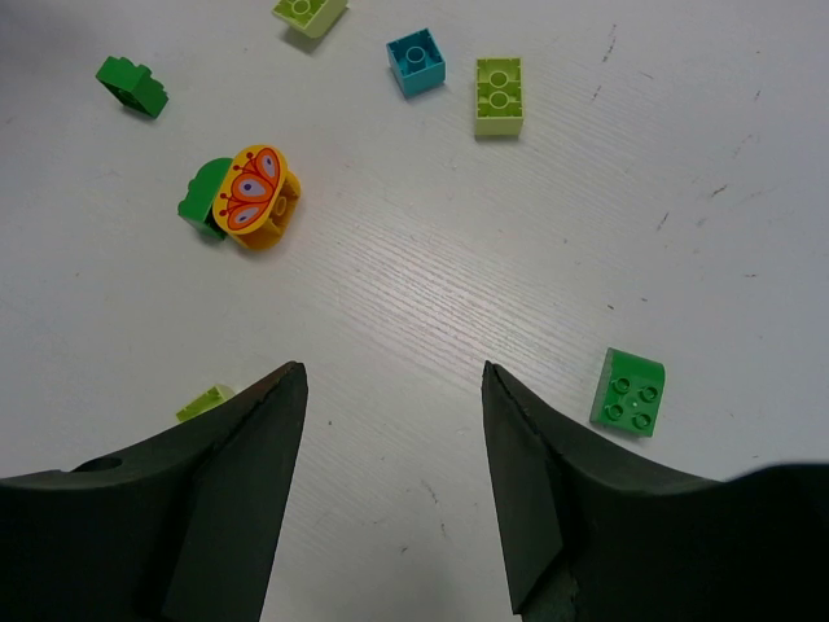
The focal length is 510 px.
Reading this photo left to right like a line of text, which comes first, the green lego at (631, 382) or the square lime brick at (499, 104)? the square lime brick
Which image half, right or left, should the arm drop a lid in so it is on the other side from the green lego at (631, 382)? left
